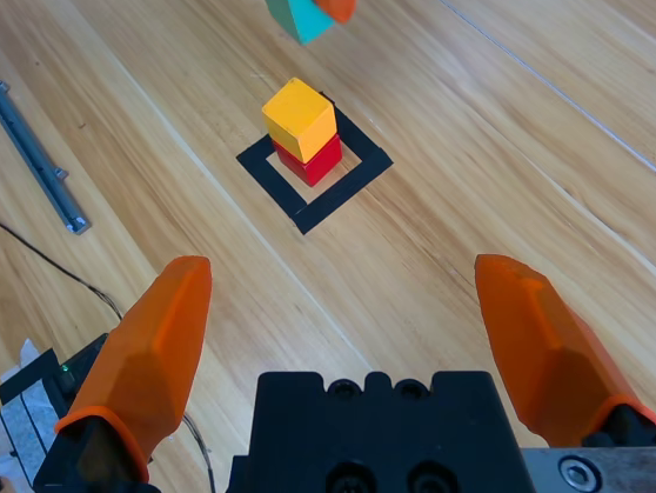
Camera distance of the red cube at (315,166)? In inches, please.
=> The depth is 15 in.
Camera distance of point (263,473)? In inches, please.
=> The depth is 3 in.
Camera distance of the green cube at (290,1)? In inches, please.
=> The depth is 10 in.
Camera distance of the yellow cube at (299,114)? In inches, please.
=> The depth is 14 in.
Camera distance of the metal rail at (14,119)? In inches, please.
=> The depth is 18 in.
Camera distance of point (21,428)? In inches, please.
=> The depth is 14 in.
